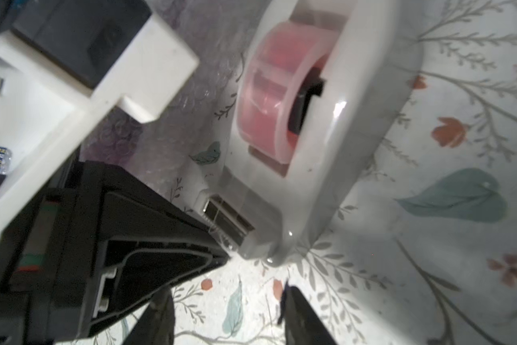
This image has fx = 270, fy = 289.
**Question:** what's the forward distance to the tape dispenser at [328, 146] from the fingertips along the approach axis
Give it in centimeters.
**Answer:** 2.3 centimetres

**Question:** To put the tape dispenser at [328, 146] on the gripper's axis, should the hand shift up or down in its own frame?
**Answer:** Up

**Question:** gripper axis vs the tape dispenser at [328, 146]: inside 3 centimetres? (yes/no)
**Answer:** No

